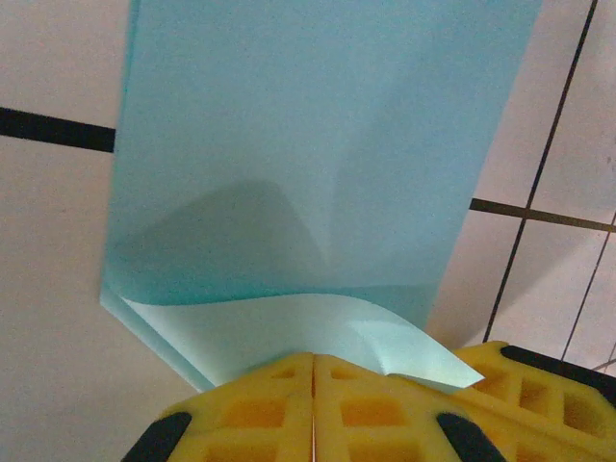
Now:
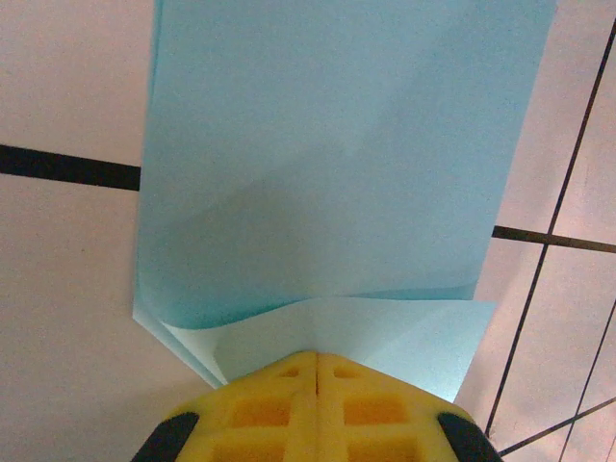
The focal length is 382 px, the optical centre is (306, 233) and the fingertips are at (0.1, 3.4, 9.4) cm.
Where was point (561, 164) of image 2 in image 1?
[538, 146]
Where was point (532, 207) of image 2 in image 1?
[511, 183]
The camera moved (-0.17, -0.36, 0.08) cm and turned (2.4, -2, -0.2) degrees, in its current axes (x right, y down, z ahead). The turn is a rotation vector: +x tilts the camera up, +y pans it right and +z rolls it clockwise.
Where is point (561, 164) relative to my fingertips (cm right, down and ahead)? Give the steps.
Same point in image 1: (538, 146)
Lens distortion: small
With the camera's turn undone = (538, 146) rotated by (-2.4, 2, 0.2) degrees = (555, 162)
Disparity in x = 555 - 561 = -6 px, too small to triangulate
Estimated depth ~ 13.7 cm
Right of the camera ~ 9.3 cm
Down from the camera ~ -2.5 cm
Offset = (right, down, depth) - fingertips = (9.3, -2.5, 13.7) - (0.1, 3.4, 9.4) = (9.2, -5.9, 4.3) cm
Would closing now pinch that exact spot? no
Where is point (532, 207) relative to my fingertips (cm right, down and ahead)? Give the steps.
Same point in image 1: (511, 183)
Lens distortion: small
With the camera's turn undone = (511, 183) rotated by (-2.4, 2, 0.2) degrees = (528, 199)
Disparity in y = 199 - 207 = -8 px, too small to triangulate
Estimated depth ~ 13.3 cm
Right of the camera = (x - centre x) * depth / focal length = (532 - 306) * 13.3 / 382 = 7.9 cm
Down from the camera = (y - centre y) * depth / focal length = (207 - 233) * 13.3 / 382 = -0.9 cm
Offset = (right, down, depth) - fingertips = (7.9, -0.9, 13.3) - (0.1, 3.4, 9.4) = (7.8, -4.3, 3.9) cm
Would closing now pinch that exact spot? no
